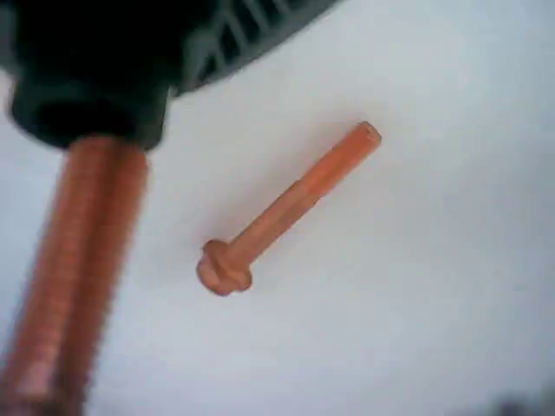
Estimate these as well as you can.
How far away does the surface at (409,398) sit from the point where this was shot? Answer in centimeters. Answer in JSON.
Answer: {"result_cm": 20.1}
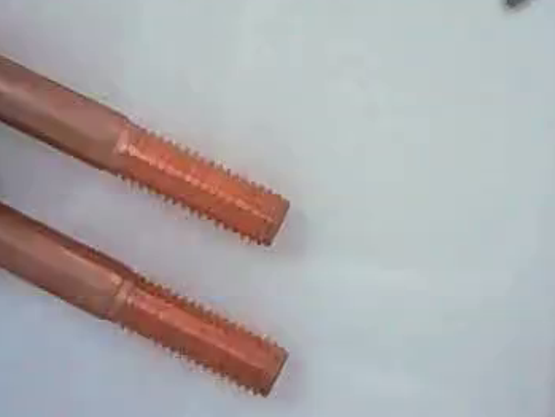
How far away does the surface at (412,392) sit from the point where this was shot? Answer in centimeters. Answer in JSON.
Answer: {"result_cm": 26.6}
